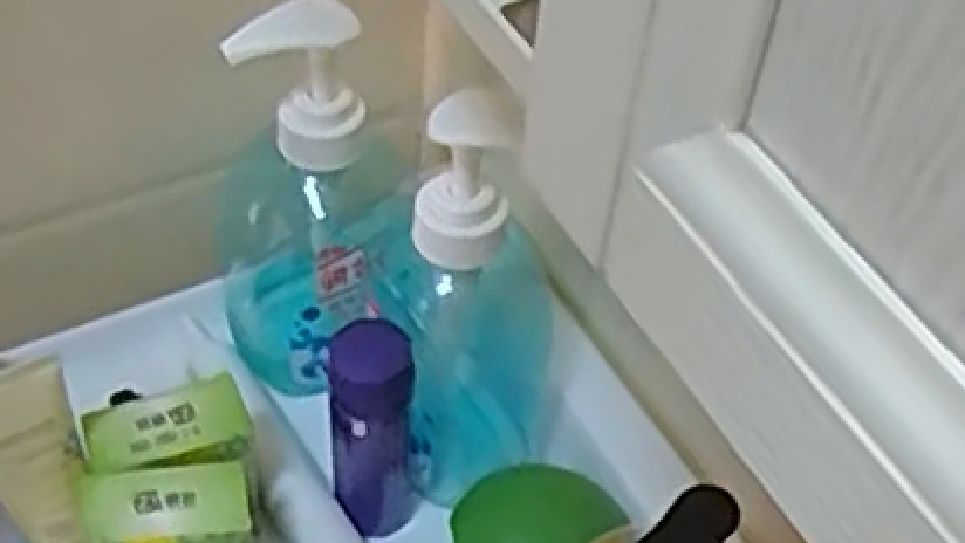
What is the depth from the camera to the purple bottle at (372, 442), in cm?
54.8
